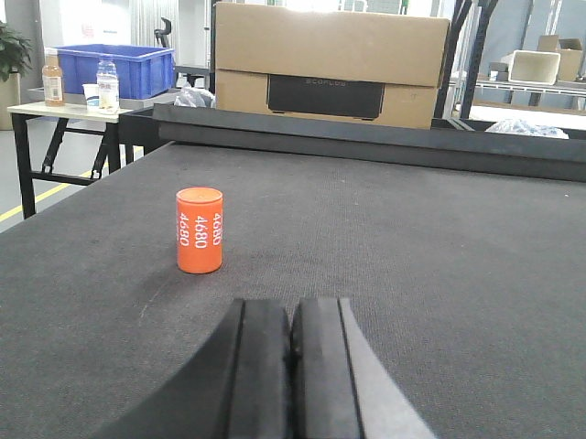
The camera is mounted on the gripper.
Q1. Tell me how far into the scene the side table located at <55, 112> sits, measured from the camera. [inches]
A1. 59.4

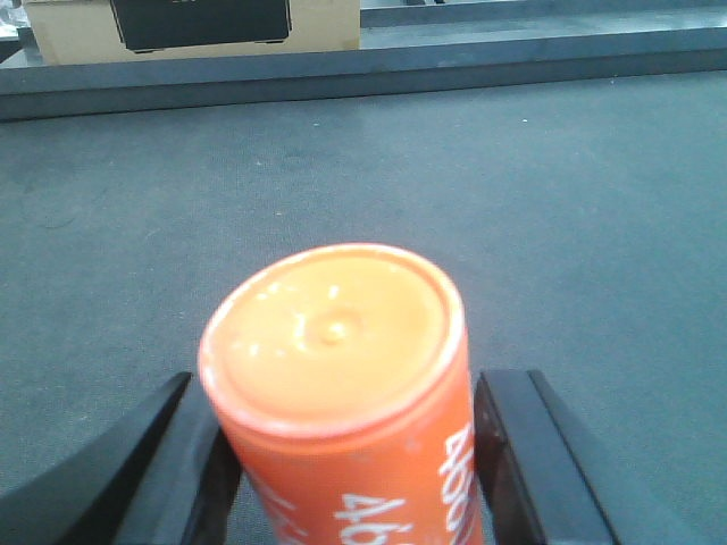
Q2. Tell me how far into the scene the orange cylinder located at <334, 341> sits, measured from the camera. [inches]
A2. 4.0

